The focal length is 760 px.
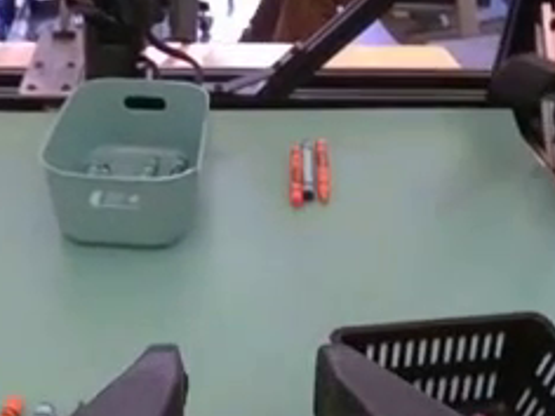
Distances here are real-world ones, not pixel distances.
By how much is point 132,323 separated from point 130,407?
0.369m

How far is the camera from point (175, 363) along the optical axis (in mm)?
98

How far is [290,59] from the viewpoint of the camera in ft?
2.295

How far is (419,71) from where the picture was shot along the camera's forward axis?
78.1 centimetres

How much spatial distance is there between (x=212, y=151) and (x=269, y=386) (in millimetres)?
272

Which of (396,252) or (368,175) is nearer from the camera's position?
(396,252)

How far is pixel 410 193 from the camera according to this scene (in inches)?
23.95

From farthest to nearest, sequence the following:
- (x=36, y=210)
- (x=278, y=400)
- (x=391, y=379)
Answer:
(x=36, y=210)
(x=278, y=400)
(x=391, y=379)

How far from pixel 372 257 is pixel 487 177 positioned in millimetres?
166

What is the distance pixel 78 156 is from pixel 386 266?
242mm

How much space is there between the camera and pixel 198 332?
440 millimetres

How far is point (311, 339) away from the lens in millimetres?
448

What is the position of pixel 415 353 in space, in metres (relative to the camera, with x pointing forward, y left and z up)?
(0.387, -0.067, -0.073)

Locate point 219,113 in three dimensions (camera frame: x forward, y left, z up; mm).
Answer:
(701, 55, 85)

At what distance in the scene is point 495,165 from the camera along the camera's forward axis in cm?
66.2

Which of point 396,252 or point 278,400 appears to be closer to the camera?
point 278,400

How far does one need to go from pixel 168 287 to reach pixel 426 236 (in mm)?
194

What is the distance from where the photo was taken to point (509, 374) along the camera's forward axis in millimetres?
406

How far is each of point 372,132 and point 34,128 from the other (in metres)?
0.297

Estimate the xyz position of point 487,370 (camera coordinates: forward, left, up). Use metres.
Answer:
(0.404, -0.106, -0.084)

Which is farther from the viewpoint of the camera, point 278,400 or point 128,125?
point 128,125

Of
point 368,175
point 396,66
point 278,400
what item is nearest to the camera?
point 278,400

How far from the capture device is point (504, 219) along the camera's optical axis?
1.926ft
